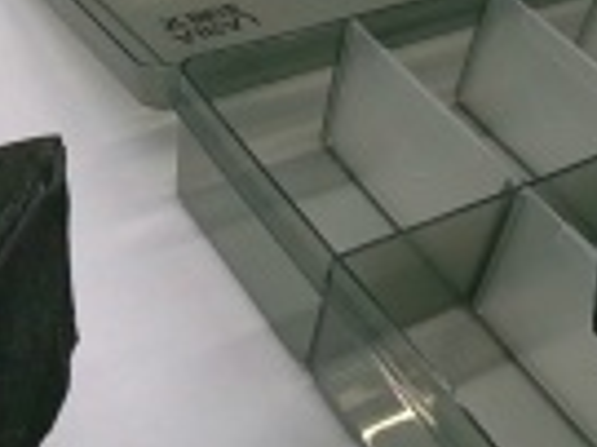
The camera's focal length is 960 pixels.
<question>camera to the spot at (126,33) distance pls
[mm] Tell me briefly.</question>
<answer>Somewhere near 261 millimetres.</answer>
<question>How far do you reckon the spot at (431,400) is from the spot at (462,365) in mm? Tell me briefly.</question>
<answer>Somewhere around 58 millimetres.</answer>
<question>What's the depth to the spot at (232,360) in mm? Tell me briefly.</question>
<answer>I'd say 212 millimetres.</answer>
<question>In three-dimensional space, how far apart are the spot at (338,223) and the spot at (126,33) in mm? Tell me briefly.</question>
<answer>It comes to 79 millimetres.</answer>
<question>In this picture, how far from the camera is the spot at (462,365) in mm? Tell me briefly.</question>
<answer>Estimated at 220 millimetres.</answer>
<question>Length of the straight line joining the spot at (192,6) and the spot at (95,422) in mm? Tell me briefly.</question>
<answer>Approximately 139 millimetres.</answer>
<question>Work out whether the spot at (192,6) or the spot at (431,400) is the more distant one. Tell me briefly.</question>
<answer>The spot at (192,6) is the farther one.</answer>
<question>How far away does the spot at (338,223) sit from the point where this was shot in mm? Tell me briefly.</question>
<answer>246 millimetres, roughly.</answer>
